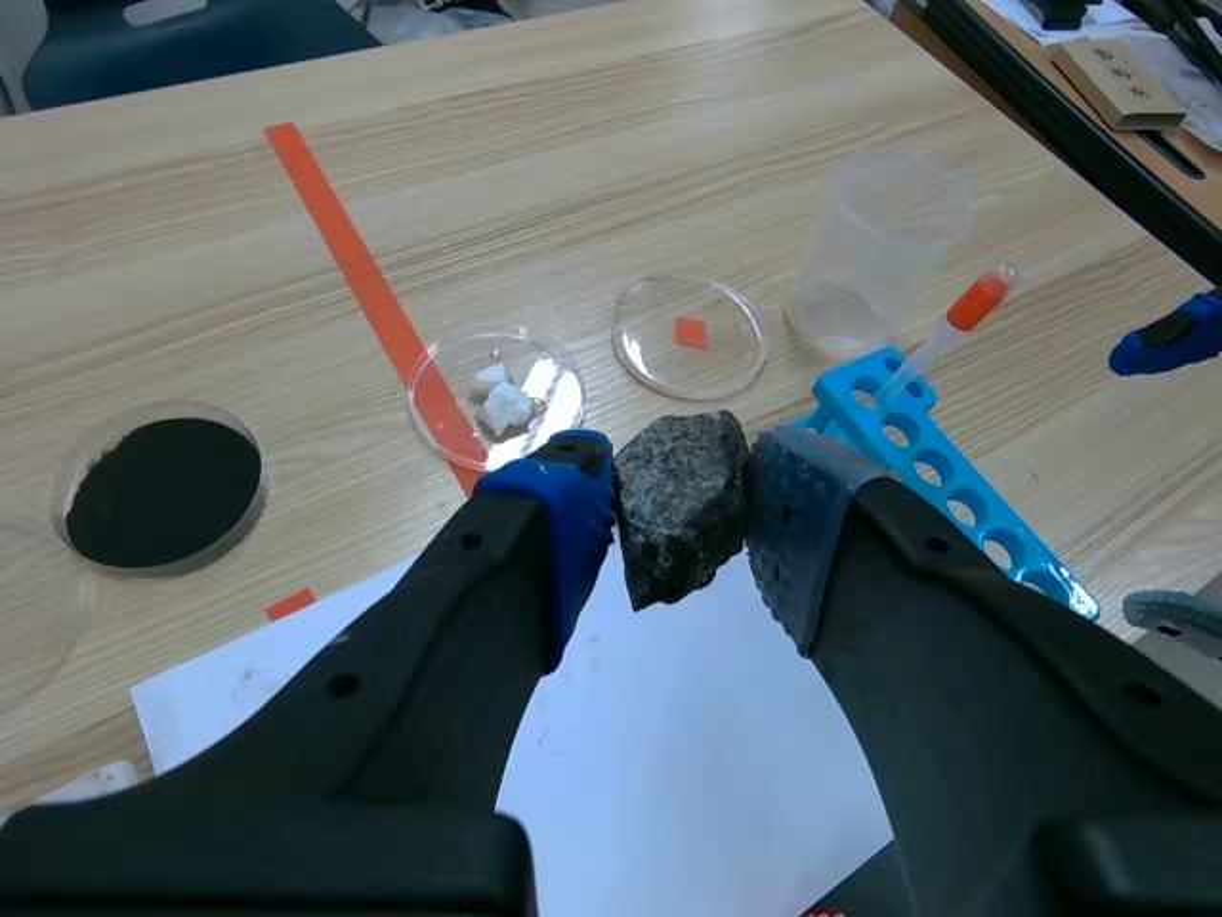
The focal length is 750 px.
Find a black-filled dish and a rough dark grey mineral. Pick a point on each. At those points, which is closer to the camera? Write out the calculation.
Black-filled dish: at (163, 491), depth: about 34.2 cm
Rough dark grey mineral: at (680, 488), depth: about 14.1 cm
Compare the depths: 14.1 < 34.2
Closer to the camera: rough dark grey mineral
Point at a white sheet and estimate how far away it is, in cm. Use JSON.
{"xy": [711, 736], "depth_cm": 32.3}
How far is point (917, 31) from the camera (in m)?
0.800
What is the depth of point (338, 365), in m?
0.396
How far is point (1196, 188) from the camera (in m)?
0.661
